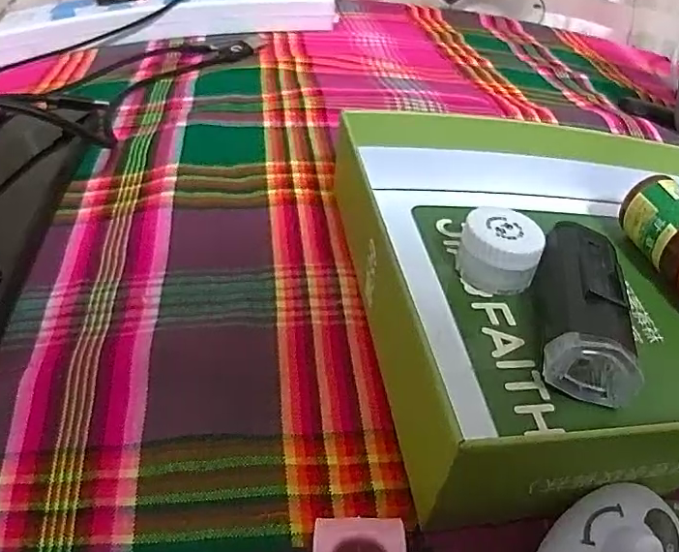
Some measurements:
**Question:** Given the point at <535, 207> and the point at <266, 464>, return the one farther from the camera.
**Answer:** point at <535, 207>

**Question:** How far does the point at <562, 108> lie from the point of view of this shot (mm)?
**Answer:** 338

**Question:** distance from the point at <345, 55> to the point at <122, 389> (mm)?
**Answer:** 282

**Question:** please estimate depth for the point at <345, 55>
Give it in mm.
**Answer:** 367

**Question:** Let me check the distance from the point at <149, 260> to the point at <562, 108>. Give it in mm.
**Answer:** 262

**Question:** Along the viewing direction, how far away is the point at <122, 389> (mm)?
**Answer:** 152

